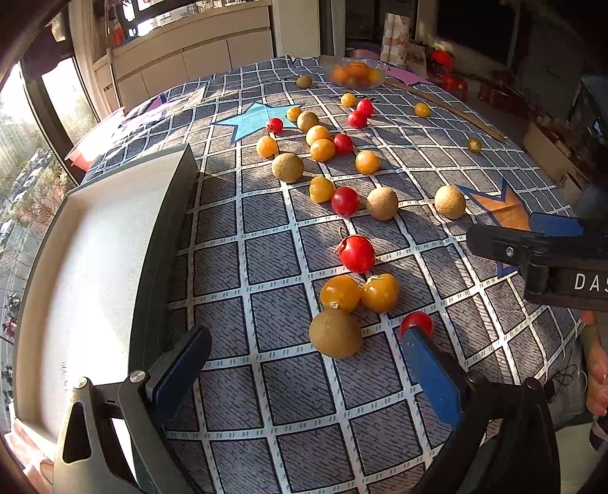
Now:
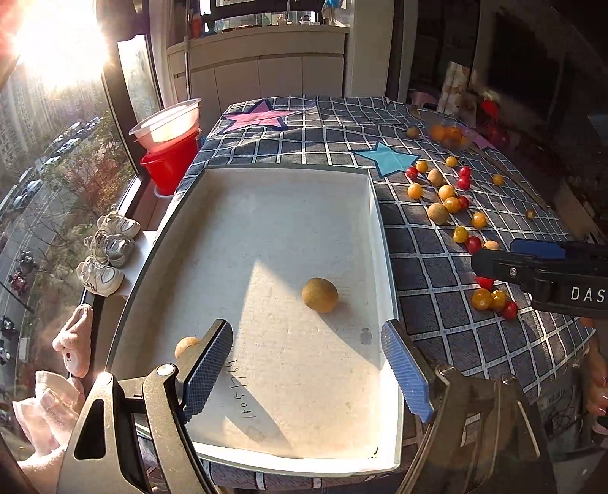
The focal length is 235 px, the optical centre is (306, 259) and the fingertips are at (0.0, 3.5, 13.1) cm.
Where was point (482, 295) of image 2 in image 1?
[336, 289]
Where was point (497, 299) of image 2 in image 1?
[374, 293]
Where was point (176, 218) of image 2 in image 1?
[44, 253]
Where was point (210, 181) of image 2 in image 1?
[76, 204]
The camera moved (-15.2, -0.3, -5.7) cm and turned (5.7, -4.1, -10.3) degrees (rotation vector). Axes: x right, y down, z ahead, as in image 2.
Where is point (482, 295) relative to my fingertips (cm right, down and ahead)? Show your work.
In image 1: (336, 289)
Lens distortion: too large to triangulate
Estimated depth ~ 18.0 cm
Right of the camera ~ 17.2 cm
Down from the camera ~ 3.5 cm
From the fingertips = (right, down, depth) - fingertips = (17.2, 3.5, 18.0) - (0.0, 3.5, 13.1) = (17.2, 0.0, 4.9) cm
Between the fingers? no
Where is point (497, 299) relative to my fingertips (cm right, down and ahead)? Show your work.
In image 1: (374, 293)
Lens distortion: too large to triangulate
Estimated depth ~ 17.5 cm
Right of the camera ~ 19.2 cm
Down from the camera ~ 4.0 cm
From the fingertips = (right, down, depth) - fingertips = (19.2, 4.0, 17.5) - (0.0, 3.5, 13.1) = (19.2, 0.5, 4.4) cm
Between the fingers? no
